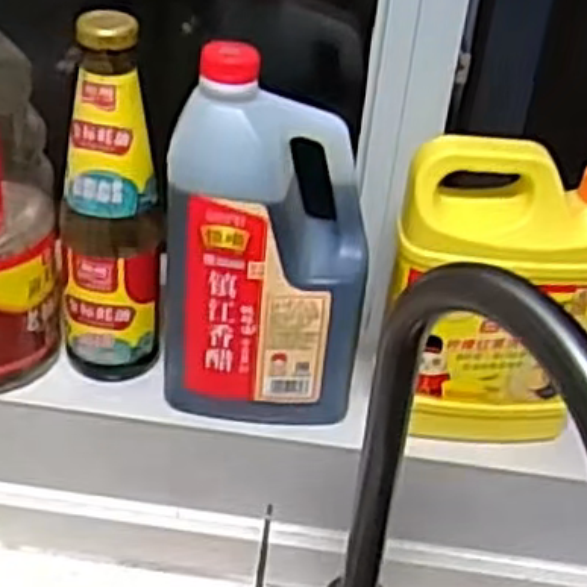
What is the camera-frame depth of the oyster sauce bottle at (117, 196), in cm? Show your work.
Opposite edges: (113, 11), (110, 381)
Real size parallel to the image plane ≈ 25.4 cm
Apparent size = √((113 − 110)² + (381 − 11)²) = 370 px
Focal length ≈ 970 px
Depth = focal length × real size ÷ apparent size = 970 × 25.4 ÷ 370 = 66.6 cm
